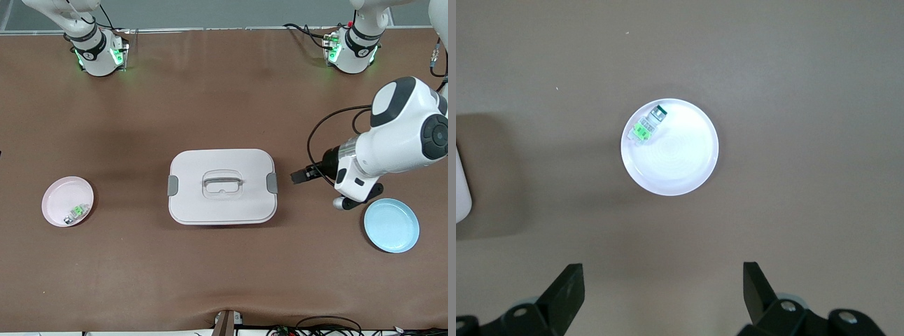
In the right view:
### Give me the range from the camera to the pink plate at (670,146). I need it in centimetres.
about 52.2 centimetres

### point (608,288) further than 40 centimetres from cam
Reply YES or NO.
YES

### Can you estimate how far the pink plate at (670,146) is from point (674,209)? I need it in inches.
about 5.0 inches

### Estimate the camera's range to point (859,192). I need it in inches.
about 21.1 inches

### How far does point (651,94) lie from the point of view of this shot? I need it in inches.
about 19.9 inches

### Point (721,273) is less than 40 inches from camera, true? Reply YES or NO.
YES

